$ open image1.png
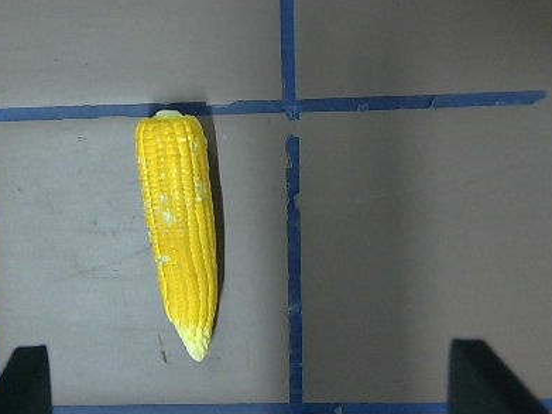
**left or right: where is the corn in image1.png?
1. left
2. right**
1.

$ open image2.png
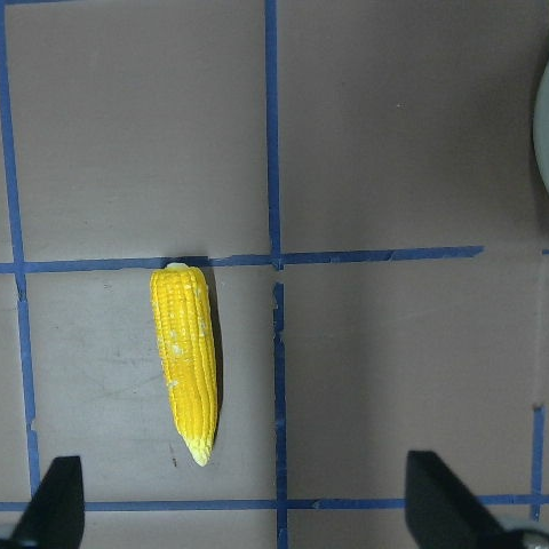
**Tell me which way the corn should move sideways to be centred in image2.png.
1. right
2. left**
1.

